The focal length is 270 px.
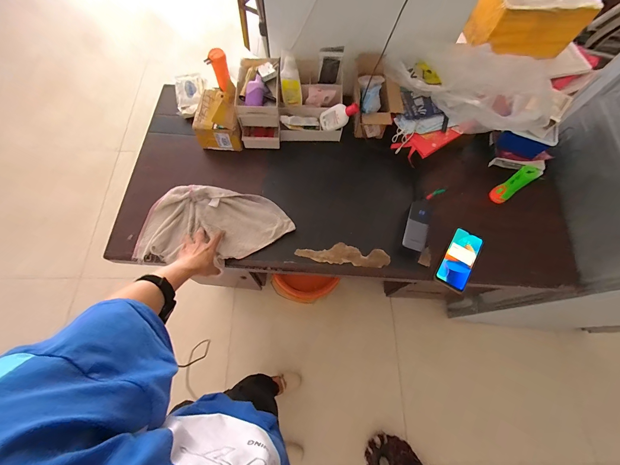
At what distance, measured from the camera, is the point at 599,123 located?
67.2cm

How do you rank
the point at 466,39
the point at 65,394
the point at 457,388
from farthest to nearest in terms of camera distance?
the point at 457,388 → the point at 466,39 → the point at 65,394

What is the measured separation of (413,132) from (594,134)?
17.22 inches

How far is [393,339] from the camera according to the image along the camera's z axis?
1.31 metres

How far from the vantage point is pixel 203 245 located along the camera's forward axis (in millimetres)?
632

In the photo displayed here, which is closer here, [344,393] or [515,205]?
[515,205]

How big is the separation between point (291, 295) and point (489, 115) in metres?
0.88

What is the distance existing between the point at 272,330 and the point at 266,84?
107.5 cm

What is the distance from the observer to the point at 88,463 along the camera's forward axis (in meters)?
0.17

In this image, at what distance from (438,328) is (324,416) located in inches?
25.75

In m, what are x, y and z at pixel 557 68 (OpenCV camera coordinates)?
(0.970, -0.645, 1.069)

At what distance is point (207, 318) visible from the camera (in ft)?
4.03

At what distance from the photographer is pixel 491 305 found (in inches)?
41.35

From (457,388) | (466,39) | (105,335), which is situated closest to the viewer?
(105,335)

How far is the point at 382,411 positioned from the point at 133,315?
1220mm

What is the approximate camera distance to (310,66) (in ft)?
2.47

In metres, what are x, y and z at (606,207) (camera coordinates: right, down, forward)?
(0.687, -0.058, 0.630)

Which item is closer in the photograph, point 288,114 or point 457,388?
point 288,114

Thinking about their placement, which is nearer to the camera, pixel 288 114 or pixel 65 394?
pixel 65 394

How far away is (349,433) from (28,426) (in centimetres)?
131.0

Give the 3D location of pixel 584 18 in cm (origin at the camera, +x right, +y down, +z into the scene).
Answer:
(90.5, -70.8, 89.9)

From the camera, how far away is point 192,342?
115.9 centimetres

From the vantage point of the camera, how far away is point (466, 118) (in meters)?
0.72
